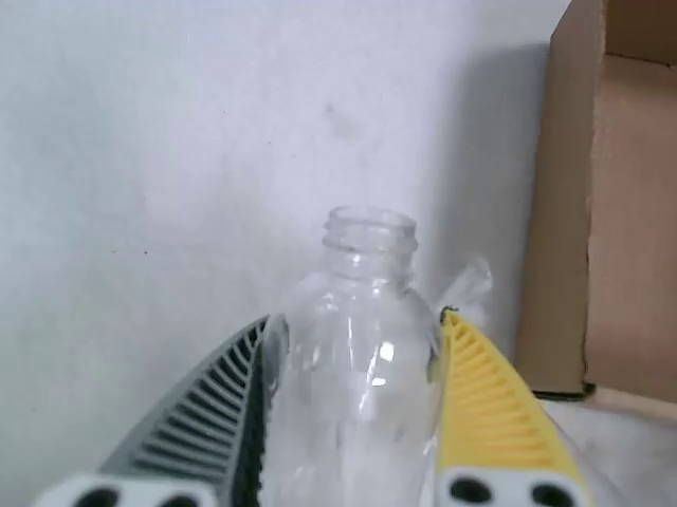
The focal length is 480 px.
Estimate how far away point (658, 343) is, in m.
0.187
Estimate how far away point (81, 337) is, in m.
0.197
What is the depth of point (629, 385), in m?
0.180
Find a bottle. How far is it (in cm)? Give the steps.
Pixel: (351, 340)
Endpoints: (262, 356), (437, 357)
Apparent size = √((437 - 262)² + (357 - 356)²) = 175 px
True size ≈ 4.3 cm
Distance = focal length × true size / apparent size = 480 × 4.3 / 175 = 11.8 cm
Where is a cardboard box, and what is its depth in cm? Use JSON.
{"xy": [598, 326], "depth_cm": 18.9}
